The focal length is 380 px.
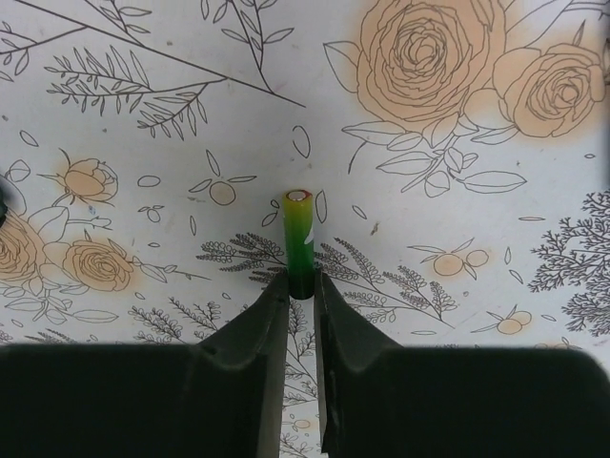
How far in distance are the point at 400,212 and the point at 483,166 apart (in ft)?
0.100

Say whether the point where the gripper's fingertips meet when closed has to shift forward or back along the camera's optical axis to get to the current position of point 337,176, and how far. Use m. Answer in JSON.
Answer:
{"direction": "back", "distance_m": 0.024}

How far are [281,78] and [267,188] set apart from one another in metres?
0.036

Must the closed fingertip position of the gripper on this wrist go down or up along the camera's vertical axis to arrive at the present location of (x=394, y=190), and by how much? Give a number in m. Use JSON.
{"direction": "up", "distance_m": 0.034}

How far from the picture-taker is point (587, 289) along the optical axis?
0.149m

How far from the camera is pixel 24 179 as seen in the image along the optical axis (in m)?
0.130

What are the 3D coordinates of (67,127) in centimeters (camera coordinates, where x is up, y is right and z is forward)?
(3.4, -7.6, 11.9)

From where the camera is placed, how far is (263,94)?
111mm

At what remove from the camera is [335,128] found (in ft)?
0.381

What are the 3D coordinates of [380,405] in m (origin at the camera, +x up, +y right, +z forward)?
(-0.018, 0.008, 0.040)

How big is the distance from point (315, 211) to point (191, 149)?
0.154ft

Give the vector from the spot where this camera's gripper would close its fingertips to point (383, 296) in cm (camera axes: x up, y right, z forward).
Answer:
(-0.7, 3.4, 0.5)

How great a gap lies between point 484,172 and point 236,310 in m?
0.111

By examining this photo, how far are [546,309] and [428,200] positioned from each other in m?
0.078

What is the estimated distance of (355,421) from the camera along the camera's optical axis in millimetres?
55

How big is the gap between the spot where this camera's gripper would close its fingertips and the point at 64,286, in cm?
10.2

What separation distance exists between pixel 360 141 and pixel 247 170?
38mm

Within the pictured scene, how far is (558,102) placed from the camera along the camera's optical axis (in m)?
0.110

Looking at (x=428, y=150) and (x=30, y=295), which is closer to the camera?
(x=428, y=150)

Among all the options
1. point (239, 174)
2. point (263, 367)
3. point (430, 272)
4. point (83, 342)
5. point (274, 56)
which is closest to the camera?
point (263, 367)

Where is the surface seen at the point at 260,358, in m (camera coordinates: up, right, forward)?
(-0.023, -0.008, 0.068)

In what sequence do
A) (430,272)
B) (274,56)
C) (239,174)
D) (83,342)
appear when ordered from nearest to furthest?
(274,56) → (239,174) → (430,272) → (83,342)

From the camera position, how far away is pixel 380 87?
10.9 centimetres

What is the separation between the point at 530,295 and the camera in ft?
0.497

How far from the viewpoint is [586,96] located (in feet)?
0.355

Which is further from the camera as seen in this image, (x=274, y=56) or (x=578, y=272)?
(x=578, y=272)

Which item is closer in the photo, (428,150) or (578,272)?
(428,150)
